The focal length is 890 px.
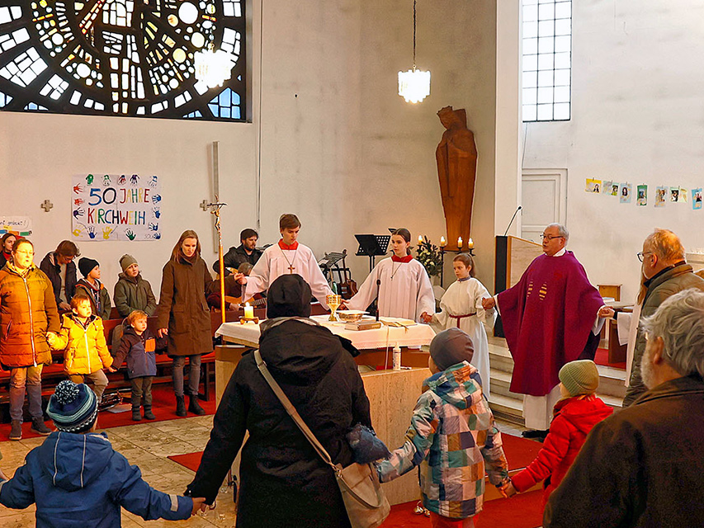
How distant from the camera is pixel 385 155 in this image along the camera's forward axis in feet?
42.9

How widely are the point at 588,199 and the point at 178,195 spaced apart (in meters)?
5.36

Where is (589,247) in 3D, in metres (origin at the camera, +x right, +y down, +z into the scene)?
(3.05, -0.22, 11.82)

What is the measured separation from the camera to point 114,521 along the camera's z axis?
9.27 feet

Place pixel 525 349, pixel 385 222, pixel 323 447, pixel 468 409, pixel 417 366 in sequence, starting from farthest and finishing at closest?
1. pixel 385 222
2. pixel 525 349
3. pixel 417 366
4. pixel 468 409
5. pixel 323 447

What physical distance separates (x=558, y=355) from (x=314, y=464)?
170 inches

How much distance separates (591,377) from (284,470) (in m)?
1.60

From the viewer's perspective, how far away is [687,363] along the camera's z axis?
76.8 inches

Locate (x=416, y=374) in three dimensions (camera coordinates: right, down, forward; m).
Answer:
(0.36, 0.62, 5.10)

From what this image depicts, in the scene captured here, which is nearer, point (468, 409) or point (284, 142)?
point (468, 409)

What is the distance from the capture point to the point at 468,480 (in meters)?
3.80

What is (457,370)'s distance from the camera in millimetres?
3767

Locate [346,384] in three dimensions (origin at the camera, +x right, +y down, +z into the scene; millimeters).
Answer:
(-21, 391, 2913)

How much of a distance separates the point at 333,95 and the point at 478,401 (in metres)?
9.61

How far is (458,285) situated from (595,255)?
4712 millimetres

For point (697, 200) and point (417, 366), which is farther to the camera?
point (697, 200)

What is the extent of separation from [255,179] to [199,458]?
6769 mm

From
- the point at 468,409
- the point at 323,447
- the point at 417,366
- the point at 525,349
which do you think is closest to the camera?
the point at 323,447

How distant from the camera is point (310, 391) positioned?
284 cm

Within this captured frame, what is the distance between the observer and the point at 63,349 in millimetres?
6913

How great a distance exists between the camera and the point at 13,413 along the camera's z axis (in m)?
6.58

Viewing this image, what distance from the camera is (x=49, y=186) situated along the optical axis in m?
10.8

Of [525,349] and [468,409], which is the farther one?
[525,349]
